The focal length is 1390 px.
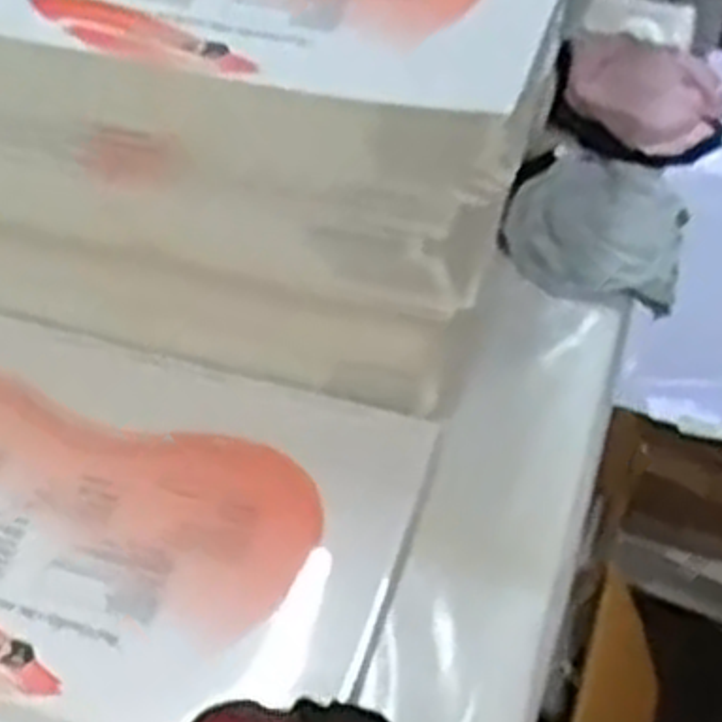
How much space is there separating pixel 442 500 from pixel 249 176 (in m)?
0.23

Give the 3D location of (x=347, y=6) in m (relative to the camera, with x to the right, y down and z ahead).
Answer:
(-0.010, -0.214, 0.864)

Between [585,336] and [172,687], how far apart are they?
1.295 feet

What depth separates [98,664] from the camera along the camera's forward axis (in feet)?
2.40

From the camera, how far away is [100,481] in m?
0.82

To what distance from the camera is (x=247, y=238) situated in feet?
2.75

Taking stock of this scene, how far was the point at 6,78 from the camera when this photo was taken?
819 mm

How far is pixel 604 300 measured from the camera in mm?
992

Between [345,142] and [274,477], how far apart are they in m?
0.20

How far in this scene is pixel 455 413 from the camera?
872 millimetres

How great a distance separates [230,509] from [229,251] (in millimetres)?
157

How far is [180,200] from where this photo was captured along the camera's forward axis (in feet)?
2.74

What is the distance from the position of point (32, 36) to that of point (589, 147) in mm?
464

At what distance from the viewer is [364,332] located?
86.2 centimetres

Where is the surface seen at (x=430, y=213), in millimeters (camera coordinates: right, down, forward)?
(38, -82, 797)

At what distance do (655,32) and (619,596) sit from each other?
579 mm

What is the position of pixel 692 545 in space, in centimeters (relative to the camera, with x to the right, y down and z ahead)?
(37.4, 21.2, 162.7)

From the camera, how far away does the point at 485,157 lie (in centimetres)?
77.0
